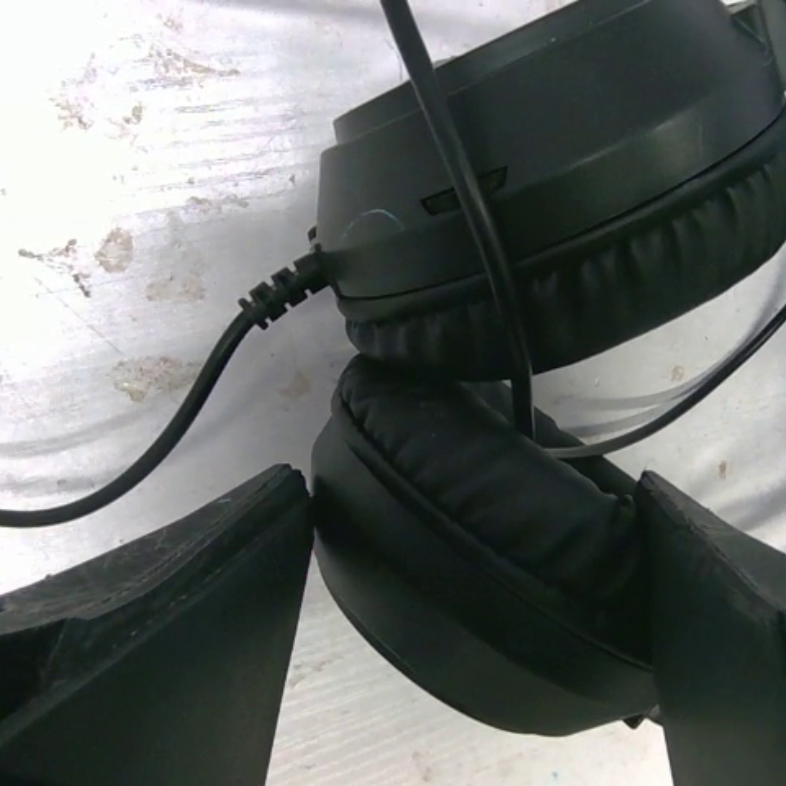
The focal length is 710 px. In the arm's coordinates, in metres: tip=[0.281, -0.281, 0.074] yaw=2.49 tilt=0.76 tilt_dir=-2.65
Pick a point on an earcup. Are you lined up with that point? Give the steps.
Earcup: pixel (477, 536)
Spot straight below the gripper: (466, 482)
Gap right in the image ~ -0.007 m
Gap up in the image ~ 0.000 m
Image right, in the arm's axes = (cos(yaw), sin(yaw)) = (cos(2.49), sin(2.49)) = (-0.795, 0.606)
Image up, in the arm's axes = (-sin(yaw), cos(yaw)) = (-0.606, -0.795)
Move = gap right * image right + gap up * image up = -0.007 * (-0.795, 0.606) + 0.000 * (-0.606, -0.795) = (0.006, -0.004) m
Goal = tip + move = (0.281, -0.281) + (0.006, -0.004) = (0.287, -0.285) m
Length of the move = sqrt(0.006**2 + (-0.004)**2) = 0.007 m
Lined up (within 0.02 m)? 0.007 < 0.02, so yes
